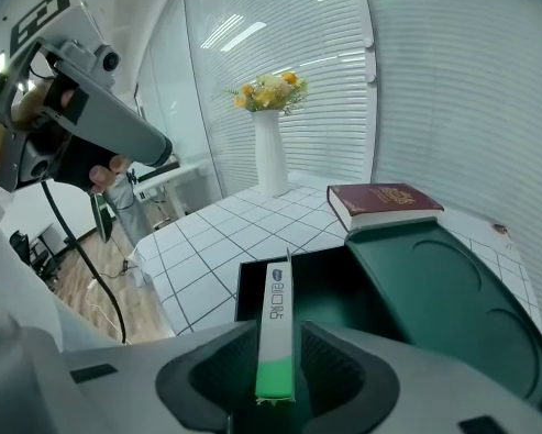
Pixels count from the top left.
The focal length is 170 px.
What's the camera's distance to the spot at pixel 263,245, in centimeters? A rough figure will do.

29

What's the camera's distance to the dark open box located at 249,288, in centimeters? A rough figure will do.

17

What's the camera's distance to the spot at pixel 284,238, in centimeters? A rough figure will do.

30

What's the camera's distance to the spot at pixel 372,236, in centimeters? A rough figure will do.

16

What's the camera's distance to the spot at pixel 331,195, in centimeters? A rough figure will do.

38

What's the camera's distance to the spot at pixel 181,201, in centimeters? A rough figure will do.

207

